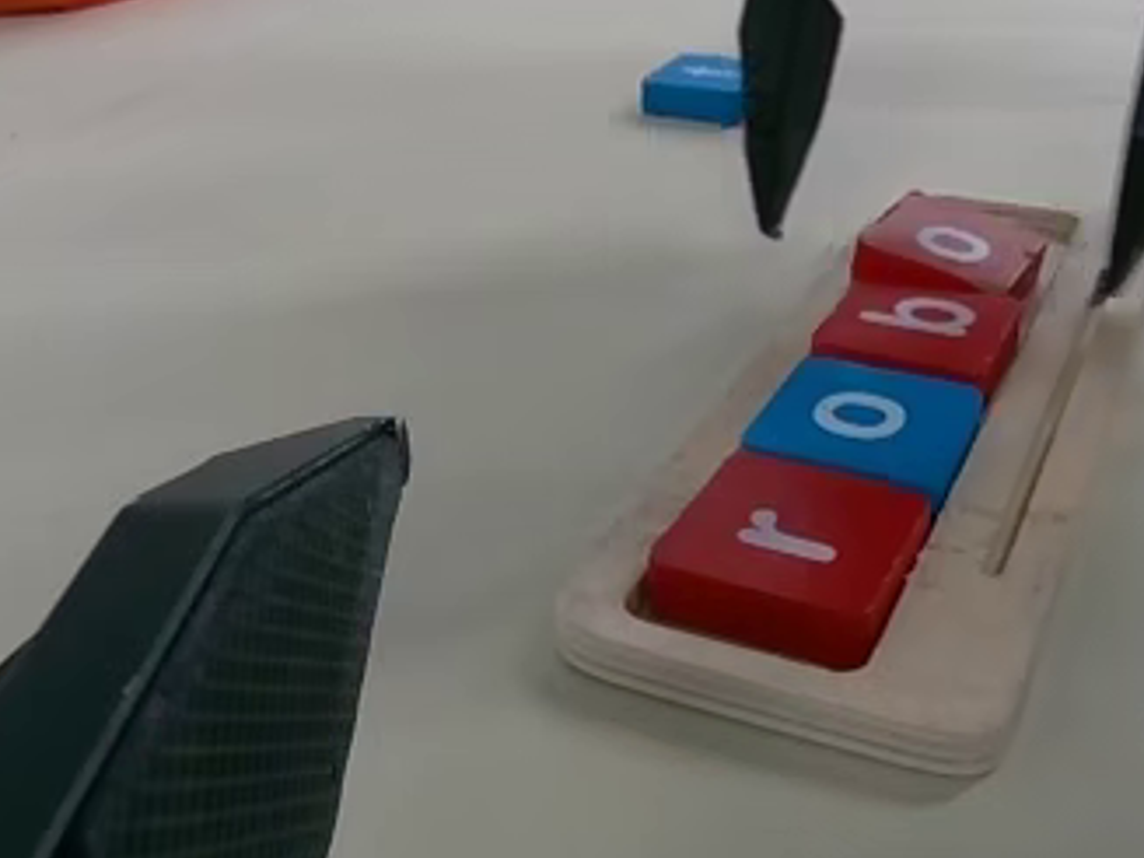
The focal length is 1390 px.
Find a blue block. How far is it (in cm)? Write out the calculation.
Pixel: (890, 425)
Endpoints: (774, 393), (966, 448)
Apparent size = √((966 − 774)² + (448 − 393)²) = 200 px
Actual size ≈ 3.0 cm
Distance from the camera = focal length × actual size ÷ apparent size = 1390 × 3.0 ÷ 200 = 20.9 cm
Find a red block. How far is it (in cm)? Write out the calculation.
Pixel: (788, 558)
Endpoints: (672, 525), (901, 588)
Apparent size = √((901 − 672)² + (588 − 525)²) = 238 px
Actual size ≈ 3.1 cm
Distance from the camera = focal length × actual size ÷ apparent size = 1390 × 3.1 ÷ 238 = 18.1 cm
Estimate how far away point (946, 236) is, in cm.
23.7
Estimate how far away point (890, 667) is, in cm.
16.5
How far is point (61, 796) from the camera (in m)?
0.057
